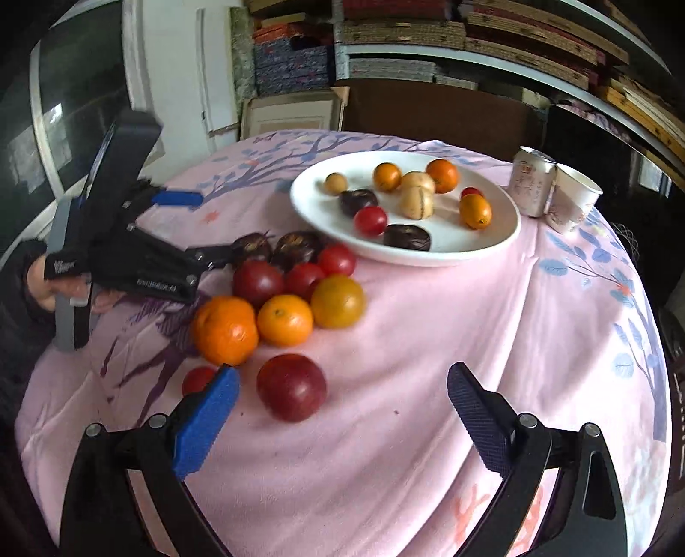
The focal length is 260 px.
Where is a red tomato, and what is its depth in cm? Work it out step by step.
Position in the image: (372, 219)
Endpoints: (353, 221), (387, 221)
Apparent span = 387 - 353 = 34 px
Actual span ≈ 3.1 cm
Distance = focal length × actual span / apparent span = 260 × 3.1 / 34 = 23.7 cm
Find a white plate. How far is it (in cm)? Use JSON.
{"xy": [455, 242], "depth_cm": 24.0}
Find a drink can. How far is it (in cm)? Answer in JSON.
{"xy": [534, 175], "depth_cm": 25.1}
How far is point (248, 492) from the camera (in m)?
0.11
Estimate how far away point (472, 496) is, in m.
0.10
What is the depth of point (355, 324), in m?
0.19
